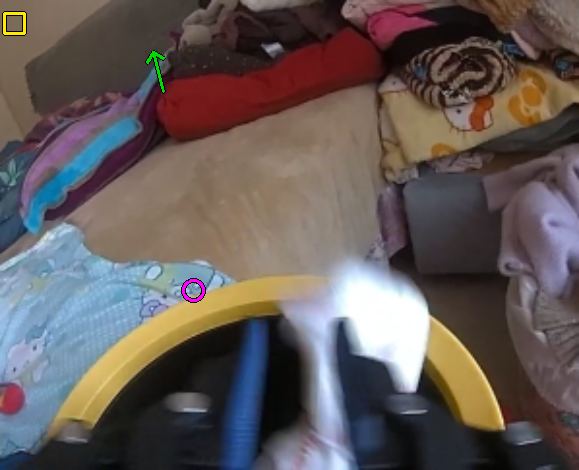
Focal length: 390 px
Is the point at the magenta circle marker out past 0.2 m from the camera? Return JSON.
{"result": true}

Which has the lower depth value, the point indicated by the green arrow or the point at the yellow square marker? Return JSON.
{"result": "point indicated by the green arrow"}

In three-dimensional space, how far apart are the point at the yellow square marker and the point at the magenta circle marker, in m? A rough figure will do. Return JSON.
{"result_m": 2.9}

